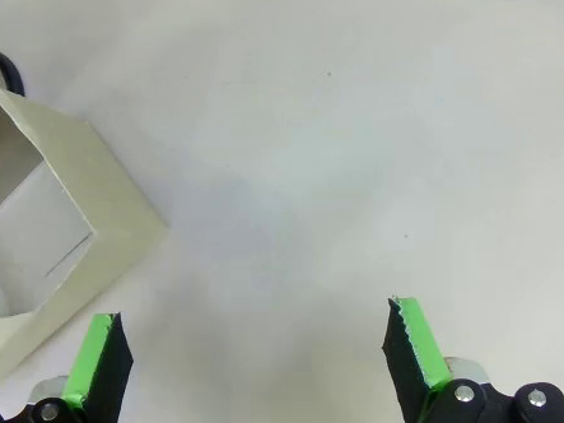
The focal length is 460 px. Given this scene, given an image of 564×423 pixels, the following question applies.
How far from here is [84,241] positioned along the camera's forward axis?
0.820 ft

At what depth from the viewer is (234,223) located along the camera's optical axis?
24.4 cm

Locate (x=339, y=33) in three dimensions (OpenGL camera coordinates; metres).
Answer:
(0.033, 0.099, -0.245)

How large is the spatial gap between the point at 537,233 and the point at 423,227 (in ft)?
0.228

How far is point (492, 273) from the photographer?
233 millimetres

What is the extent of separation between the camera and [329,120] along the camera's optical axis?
0.798 ft

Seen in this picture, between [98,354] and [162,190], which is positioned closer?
[98,354]

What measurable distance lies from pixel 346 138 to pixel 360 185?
26 mm

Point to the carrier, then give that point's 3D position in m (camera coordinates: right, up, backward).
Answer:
[10,228], at (-0.168, -0.012, -0.253)

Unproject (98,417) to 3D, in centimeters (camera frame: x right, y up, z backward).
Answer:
(-4.4, -5.1, -9.9)

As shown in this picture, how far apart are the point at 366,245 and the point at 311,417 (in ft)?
0.325

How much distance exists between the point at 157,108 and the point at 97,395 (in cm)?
18.3

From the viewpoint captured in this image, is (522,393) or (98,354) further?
(98,354)

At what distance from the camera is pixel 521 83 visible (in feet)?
0.775

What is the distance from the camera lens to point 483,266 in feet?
0.768

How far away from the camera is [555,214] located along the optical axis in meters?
0.232

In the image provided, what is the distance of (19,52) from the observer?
0.258 m
